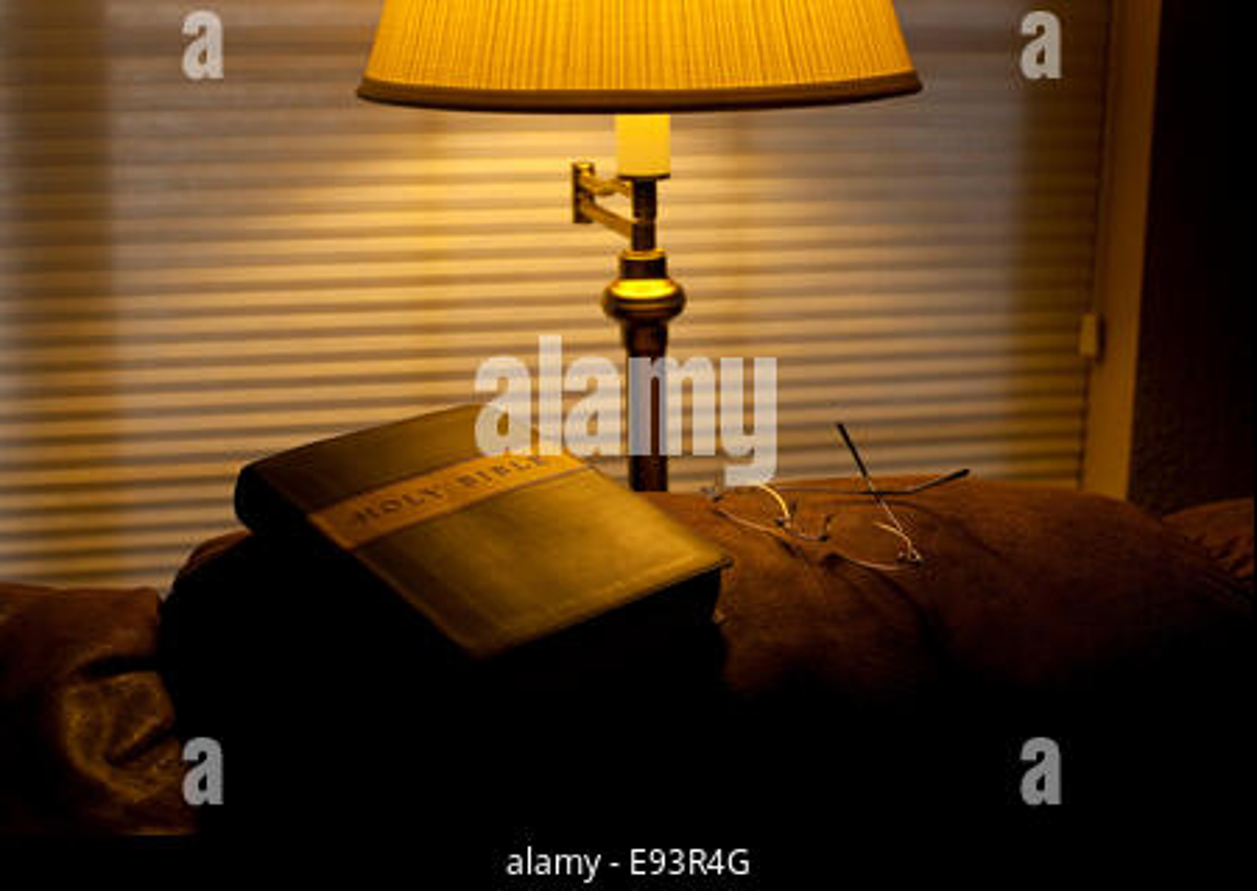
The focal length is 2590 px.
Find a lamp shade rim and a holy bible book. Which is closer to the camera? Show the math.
Lamp shade rim: pixel (638, 99), depth ~ 163.0 cm
Holy bible book: pixel (481, 534), depth ~ 147.6 cm
Depths: 147.6 < 163.0
Closer to the camera: holy bible book
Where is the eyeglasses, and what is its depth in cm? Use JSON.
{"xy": [842, 526], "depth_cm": 161.8}
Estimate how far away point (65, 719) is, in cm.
144.9
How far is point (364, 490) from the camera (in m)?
1.532
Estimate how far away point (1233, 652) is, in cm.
154.1
